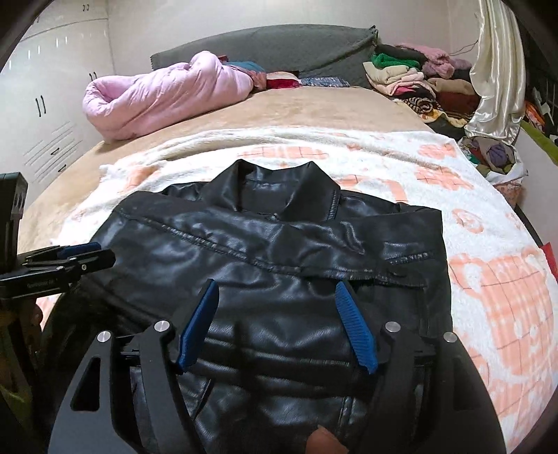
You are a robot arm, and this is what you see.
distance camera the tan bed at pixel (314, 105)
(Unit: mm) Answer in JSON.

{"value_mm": 800}

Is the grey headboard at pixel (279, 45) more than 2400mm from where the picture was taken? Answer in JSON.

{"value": false}

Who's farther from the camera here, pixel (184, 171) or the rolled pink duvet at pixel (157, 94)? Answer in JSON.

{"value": "rolled pink duvet at pixel (157, 94)"}

